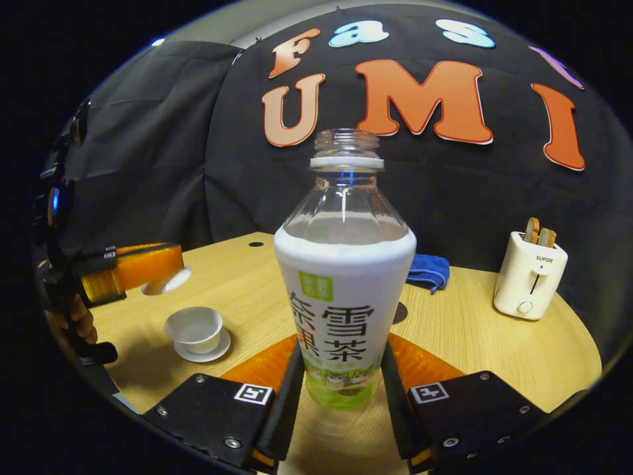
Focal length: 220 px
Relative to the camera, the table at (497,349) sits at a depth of 7.2 inches.
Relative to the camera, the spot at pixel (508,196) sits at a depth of 12.9 inches.
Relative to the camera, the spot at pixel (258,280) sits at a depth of 19.2 inches.
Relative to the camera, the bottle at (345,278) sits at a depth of 2.7 inches.
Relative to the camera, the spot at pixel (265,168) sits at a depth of 27.9 inches.
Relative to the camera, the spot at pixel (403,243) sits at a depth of 2.9 inches.
